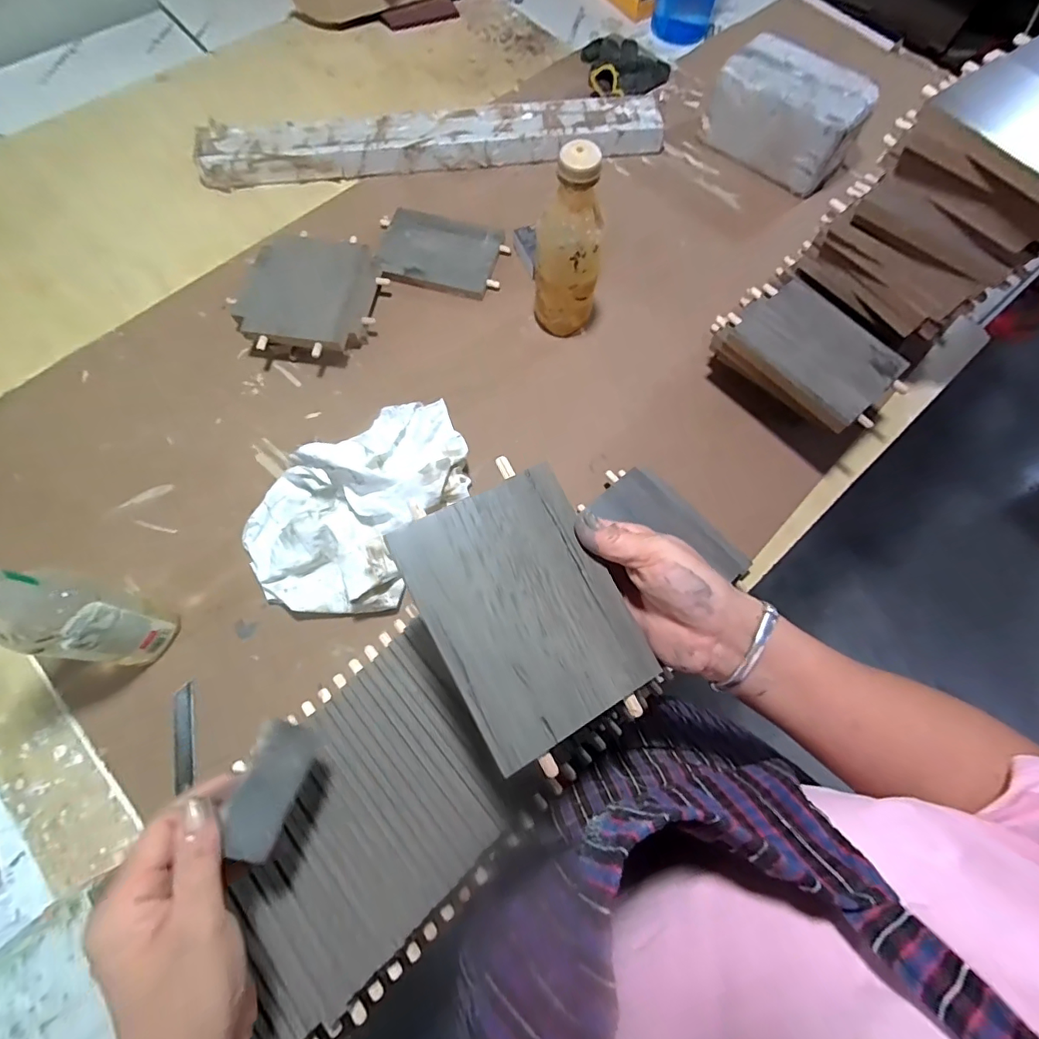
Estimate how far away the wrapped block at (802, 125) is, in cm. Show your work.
Opposite edges: (720, 71), (851, 147)
Real span ≈ 22.4 cm
Span in the image = √((851 − 720)² + (147 − 71)²) = 151 px
Focal length ≈ 490 px
Depth = focal length × real span ÷ span in the image = 490 × 22.4 ÷ 151 = 72.7 cm
